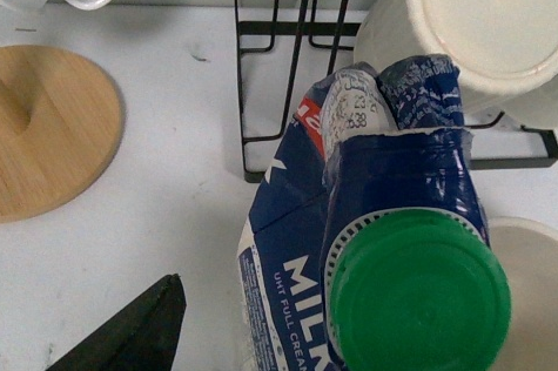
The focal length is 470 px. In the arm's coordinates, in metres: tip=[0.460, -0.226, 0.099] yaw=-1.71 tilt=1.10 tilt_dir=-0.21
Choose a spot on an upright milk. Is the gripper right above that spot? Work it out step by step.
Upright milk: at (362, 281)
Going straight down, the gripper lands at: (367, 279)
Offset right in the picture ≈ -0.008 m
Offset up in the picture ≈ -0.012 m
Picture right, in the arm's axes = (cos(yaw), sin(yaw)) = (cos(-1.71), sin(-1.71)) = (-0.139, -0.990)
Picture up, in the arm's axes = (-sin(yaw), cos(yaw)) = (0.990, -0.139)
Move = offset right · picture right + offset up · picture up = -0.008 · (-0.139, -0.990) + (-0.012) · (0.990, -0.139) = (-0.011, 0.010) m
Target = tip + move = (0.460, -0.226) + (-0.011, 0.010) = (0.449, -0.216) m
Length of the move = √((-0.011)² + 0.010²) = 0.015 m
Lined up (within 0.02 m)? 0.015 < 0.02, so yes
